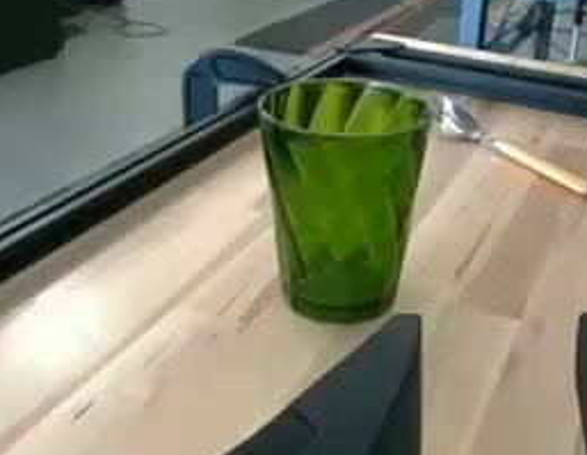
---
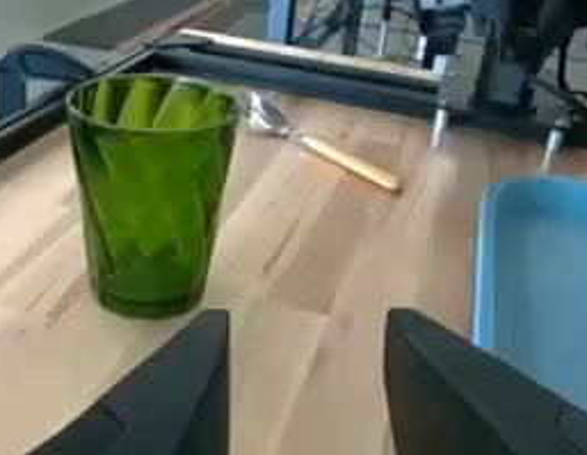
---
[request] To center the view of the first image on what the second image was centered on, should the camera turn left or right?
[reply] right
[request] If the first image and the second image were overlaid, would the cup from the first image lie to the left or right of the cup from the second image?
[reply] right
